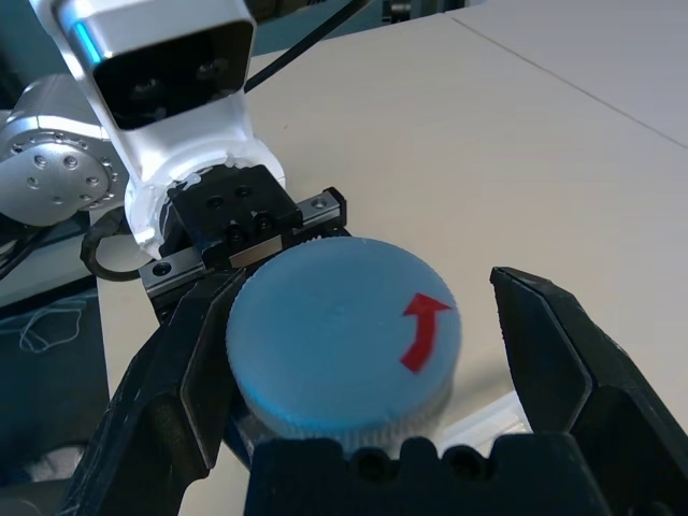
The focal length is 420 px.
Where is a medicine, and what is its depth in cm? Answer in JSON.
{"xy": [345, 327], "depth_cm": 9.5}
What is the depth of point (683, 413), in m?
0.268
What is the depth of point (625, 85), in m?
0.552
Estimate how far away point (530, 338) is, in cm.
10.1
